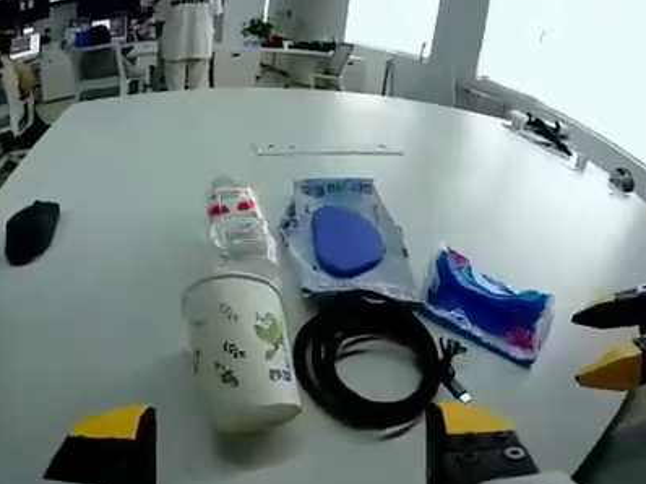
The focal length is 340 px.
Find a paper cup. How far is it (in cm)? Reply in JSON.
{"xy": [234, 315], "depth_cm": 18.6}
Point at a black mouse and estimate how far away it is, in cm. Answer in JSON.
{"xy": [31, 228], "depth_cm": 28.4}
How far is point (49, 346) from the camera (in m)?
0.214
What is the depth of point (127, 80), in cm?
221.6
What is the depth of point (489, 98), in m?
2.071
